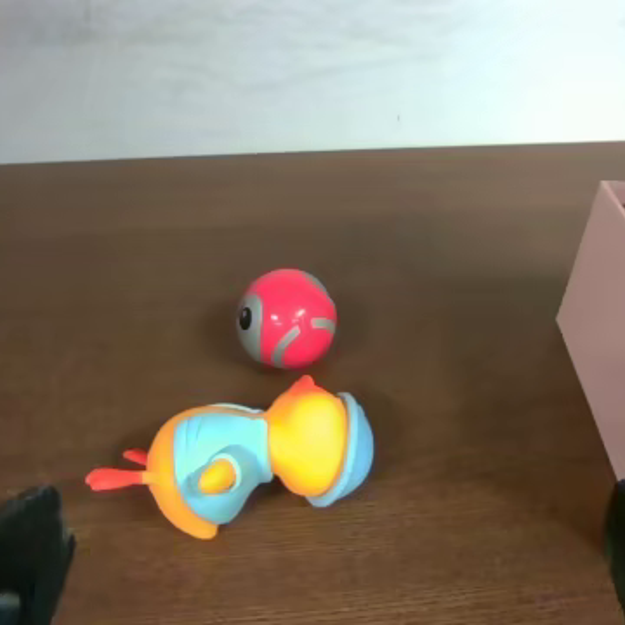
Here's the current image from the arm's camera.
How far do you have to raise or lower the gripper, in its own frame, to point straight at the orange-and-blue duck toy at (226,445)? 82 mm down.
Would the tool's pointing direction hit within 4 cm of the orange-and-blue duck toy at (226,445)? No.
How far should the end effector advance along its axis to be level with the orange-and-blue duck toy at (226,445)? 118 mm.
